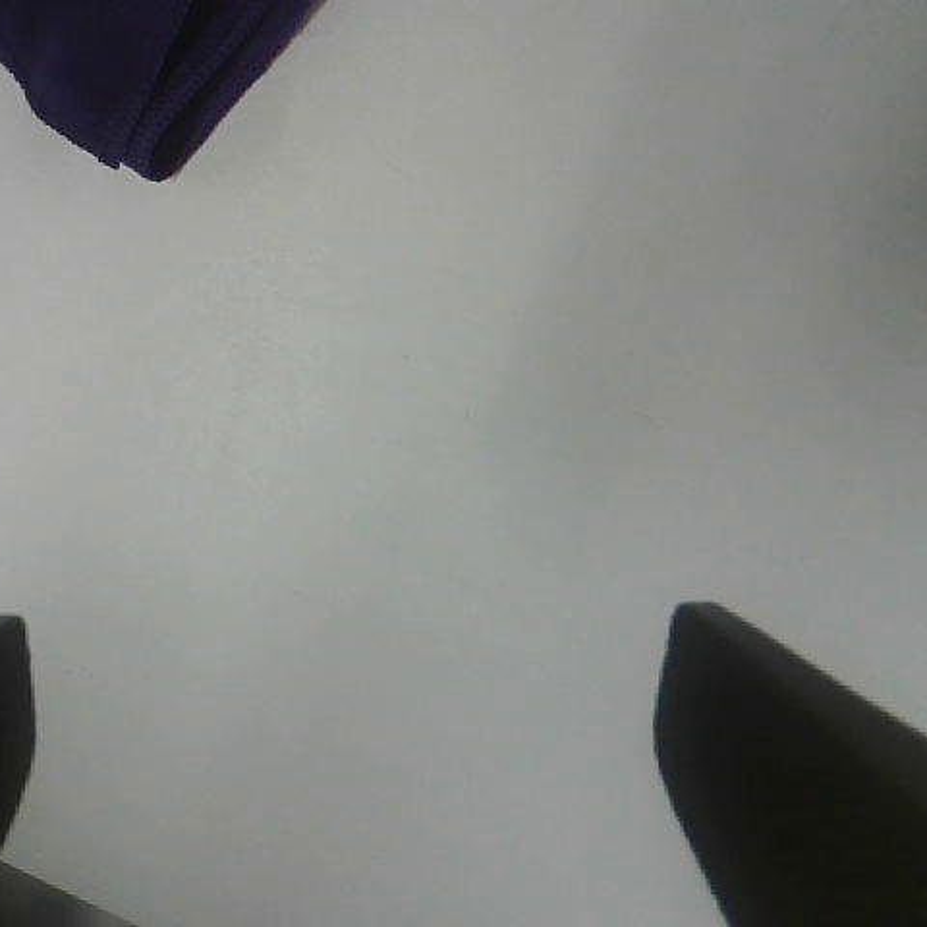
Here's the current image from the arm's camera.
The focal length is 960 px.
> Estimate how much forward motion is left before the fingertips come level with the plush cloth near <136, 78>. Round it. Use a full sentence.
Measured along the approach axis, the fingertips are short of the plush cloth near <136, 78> by 15 centimeters.
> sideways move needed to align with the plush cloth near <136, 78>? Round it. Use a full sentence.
The lateral offset of the plush cloth near <136, 78> from the gripper fingertips is 5 centimeters to the left.
